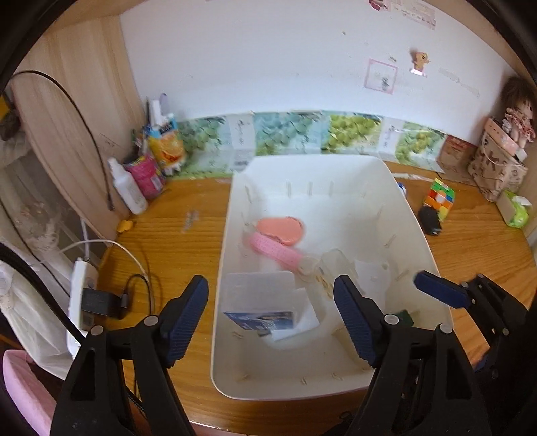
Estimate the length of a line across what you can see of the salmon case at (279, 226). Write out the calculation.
Real size ≈ 6.7 cm
Opposite edges: (263, 218), (302, 238)
Apparent size = √((302 - 263)² + (238 - 218)²) = 44 px
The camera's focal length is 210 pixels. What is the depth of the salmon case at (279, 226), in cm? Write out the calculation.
Distance from the camera = focal length × real size / apparent size = 210 × 6.7 / 44 = 32.0 cm
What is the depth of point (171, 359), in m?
0.06
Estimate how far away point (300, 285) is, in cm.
26.5
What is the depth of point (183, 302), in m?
0.09
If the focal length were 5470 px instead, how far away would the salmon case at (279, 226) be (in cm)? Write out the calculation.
Distance from the camera = focal length × real size / apparent size = 5470 × 6.7 / 44 = 832.9 cm
